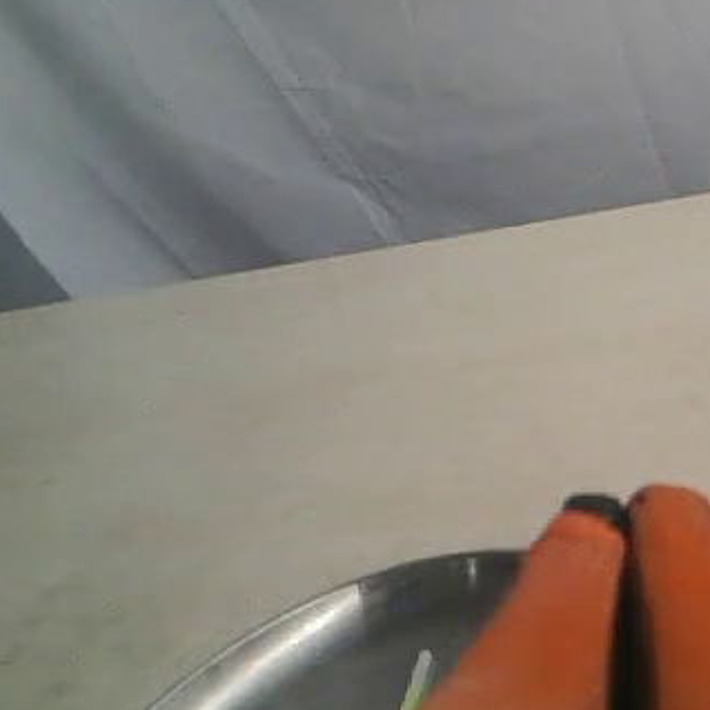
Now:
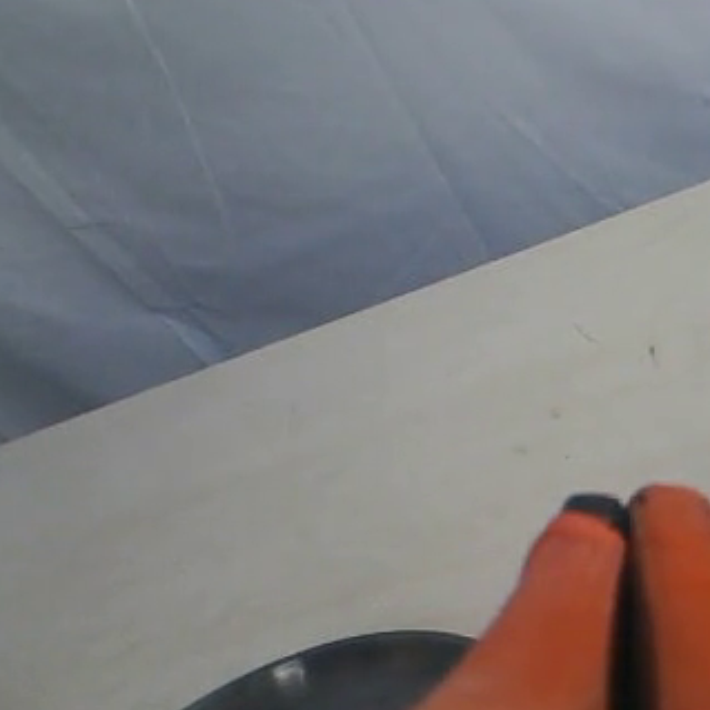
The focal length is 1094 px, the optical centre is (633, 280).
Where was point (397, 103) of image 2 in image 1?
[610, 22]
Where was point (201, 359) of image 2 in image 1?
[378, 233]
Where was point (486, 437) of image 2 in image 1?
[658, 379]
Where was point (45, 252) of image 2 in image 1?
[254, 106]
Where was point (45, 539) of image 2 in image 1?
[227, 382]
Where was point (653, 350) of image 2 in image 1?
out of view
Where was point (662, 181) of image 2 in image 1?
out of view
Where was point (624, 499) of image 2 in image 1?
on the gripper
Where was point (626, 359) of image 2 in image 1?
out of view
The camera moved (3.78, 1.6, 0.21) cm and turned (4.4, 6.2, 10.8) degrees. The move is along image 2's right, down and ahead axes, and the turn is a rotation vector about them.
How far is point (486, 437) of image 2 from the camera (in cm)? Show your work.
Same point in image 1: (658, 379)
Lens distortion: small
With the camera's turn undone = (658, 379) rotated by (-4.4, -6.2, -10.8) degrees = (566, 469)
Disparity in x = 566 − 486 = 80 px
Pixels from centre = 566 − 633 = -67 px
Depth = (focal length × move right − pixels from centre × move ahead) / disparity = (1094 × 3.78 − (-67) × 0.21) / 80 = (4135.32 − (-14.07)) / 80 = 4149.39 / 80 = 51.9 cm
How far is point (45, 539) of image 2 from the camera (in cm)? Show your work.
Same point in image 1: (227, 382)
Lens distortion: too large to triangulate
Depth ≈ 62.3 cm
